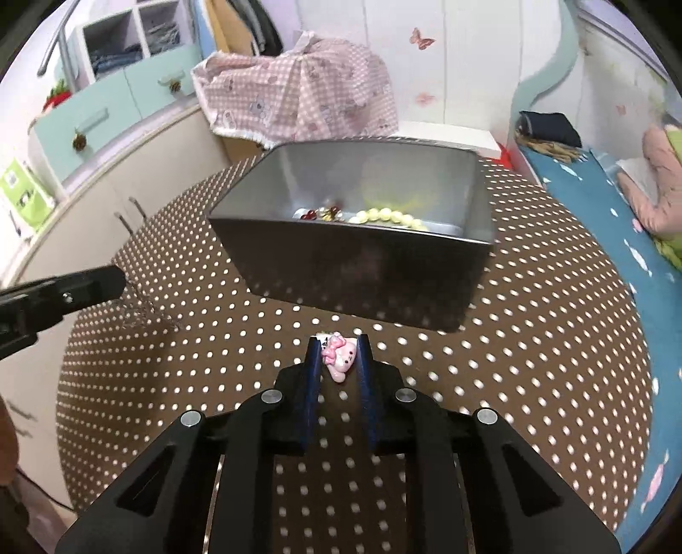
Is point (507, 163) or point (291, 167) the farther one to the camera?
point (507, 163)

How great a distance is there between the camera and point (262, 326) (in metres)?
0.162

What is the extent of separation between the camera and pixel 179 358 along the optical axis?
0.154 meters

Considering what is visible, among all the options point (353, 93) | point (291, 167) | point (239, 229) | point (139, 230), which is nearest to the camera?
point (239, 229)

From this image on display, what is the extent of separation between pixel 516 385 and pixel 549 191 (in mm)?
949

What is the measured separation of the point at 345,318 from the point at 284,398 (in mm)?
83

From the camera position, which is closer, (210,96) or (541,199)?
(541,199)

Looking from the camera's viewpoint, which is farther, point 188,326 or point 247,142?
point 247,142

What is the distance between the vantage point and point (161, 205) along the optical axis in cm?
72.7

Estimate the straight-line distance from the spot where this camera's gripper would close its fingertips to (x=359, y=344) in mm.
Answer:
19

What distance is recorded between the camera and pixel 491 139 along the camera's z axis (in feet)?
3.362

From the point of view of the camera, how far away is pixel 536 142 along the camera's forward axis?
2.687 ft

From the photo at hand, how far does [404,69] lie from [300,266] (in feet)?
4.800

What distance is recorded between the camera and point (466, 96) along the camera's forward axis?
100.6 cm

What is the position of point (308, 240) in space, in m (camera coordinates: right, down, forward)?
(-0.012, -0.020, 0.116)

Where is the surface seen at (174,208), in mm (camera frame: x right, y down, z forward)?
(-217, -102, 296)

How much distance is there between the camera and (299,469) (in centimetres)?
10.5

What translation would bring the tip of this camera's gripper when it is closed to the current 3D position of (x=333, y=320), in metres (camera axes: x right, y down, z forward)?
(-0.003, -0.015, 0.028)

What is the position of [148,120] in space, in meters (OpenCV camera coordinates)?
(-0.686, -0.596, 0.638)

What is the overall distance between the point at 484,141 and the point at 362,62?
0.689m

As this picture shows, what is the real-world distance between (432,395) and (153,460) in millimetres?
123

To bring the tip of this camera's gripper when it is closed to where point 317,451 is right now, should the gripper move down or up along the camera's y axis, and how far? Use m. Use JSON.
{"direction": "down", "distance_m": 0.046}

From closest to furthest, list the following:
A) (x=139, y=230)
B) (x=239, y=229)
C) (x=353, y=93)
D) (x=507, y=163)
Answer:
(x=239, y=229) < (x=139, y=230) < (x=353, y=93) < (x=507, y=163)

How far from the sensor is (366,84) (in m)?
0.866

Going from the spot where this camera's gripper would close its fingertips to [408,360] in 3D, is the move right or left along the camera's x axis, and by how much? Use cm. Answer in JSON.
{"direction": "right", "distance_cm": 3.8}

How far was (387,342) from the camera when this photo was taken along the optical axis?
143 mm

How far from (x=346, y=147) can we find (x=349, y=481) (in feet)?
0.658
